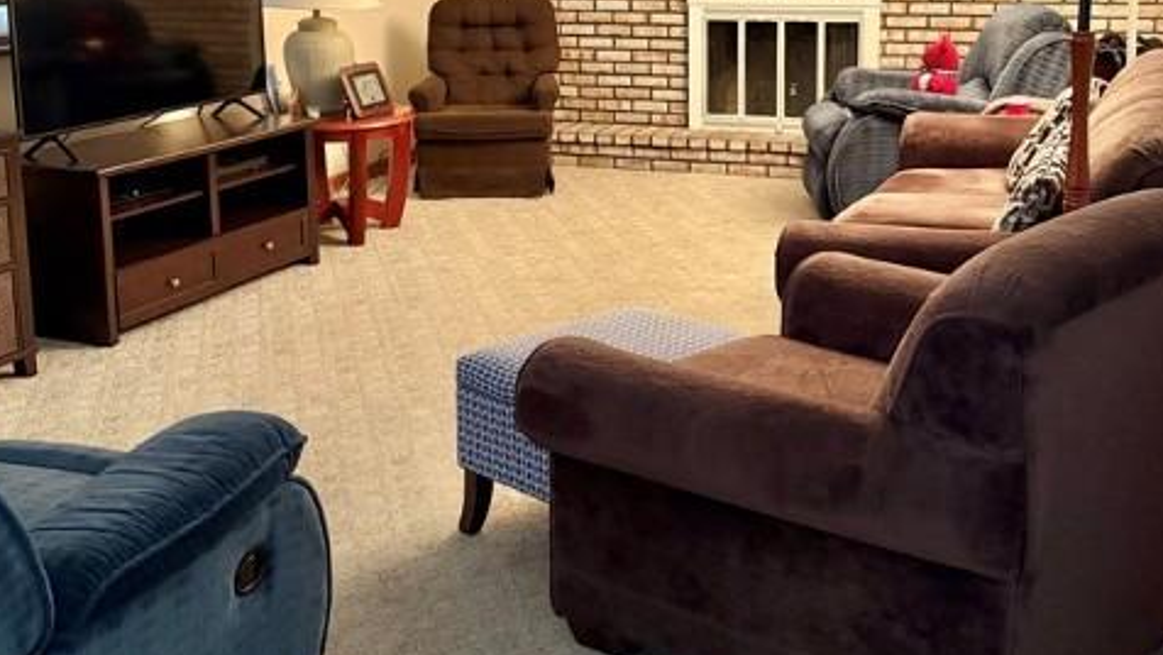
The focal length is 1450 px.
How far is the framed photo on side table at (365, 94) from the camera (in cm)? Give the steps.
Endpoints: (356, 63), (373, 118)
Actual size: about 23.8 cm
Size in the image = sqrt((373 - 356)^2 + (118 - 63)^2) = 58 px
Depth = focal length * actual size / size in the image = 1450 * 23.8 / 58 = 595.0 cm
